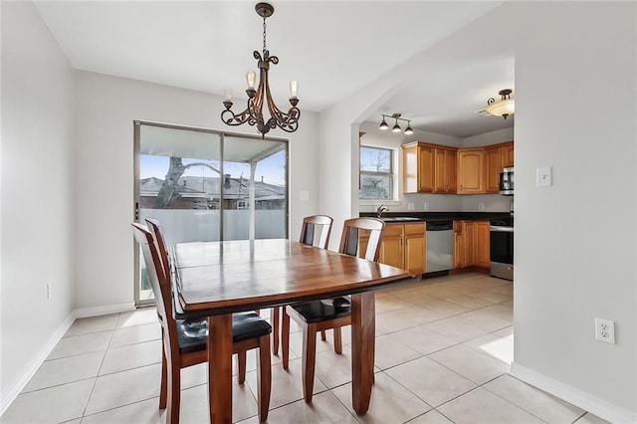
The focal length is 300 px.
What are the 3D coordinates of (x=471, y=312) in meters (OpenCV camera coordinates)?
(1.58, 1.04, 3.12)

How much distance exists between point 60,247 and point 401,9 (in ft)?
10.7

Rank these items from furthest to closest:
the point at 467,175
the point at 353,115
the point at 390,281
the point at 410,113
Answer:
the point at 467,175 → the point at 410,113 → the point at 353,115 → the point at 390,281

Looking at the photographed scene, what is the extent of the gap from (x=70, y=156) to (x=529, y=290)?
12.7ft

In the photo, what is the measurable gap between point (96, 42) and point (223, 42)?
1062 millimetres

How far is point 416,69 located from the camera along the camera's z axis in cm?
266

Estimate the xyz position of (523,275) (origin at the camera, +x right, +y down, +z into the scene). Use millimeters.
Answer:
(1291, 399, 1896)

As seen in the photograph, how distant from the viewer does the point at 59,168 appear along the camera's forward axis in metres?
2.52

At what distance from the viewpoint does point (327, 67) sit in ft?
9.55

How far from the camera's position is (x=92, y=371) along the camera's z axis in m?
1.97

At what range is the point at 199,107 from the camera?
349cm

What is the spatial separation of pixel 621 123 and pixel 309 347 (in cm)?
193

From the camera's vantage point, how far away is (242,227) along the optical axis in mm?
3854

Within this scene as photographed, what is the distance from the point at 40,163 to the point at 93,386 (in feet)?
5.15

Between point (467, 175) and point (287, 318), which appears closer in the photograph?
point (287, 318)

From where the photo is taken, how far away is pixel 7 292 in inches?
66.2

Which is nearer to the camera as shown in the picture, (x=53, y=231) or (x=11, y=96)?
(x=11, y=96)

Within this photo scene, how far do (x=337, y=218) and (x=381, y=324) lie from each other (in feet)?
4.73

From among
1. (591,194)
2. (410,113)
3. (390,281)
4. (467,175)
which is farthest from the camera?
(467,175)

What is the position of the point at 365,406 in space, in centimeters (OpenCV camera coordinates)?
(24, 100, 154)

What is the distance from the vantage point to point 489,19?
207 centimetres

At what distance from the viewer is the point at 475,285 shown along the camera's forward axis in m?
4.19

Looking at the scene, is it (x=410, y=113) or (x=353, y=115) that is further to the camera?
(x=410, y=113)
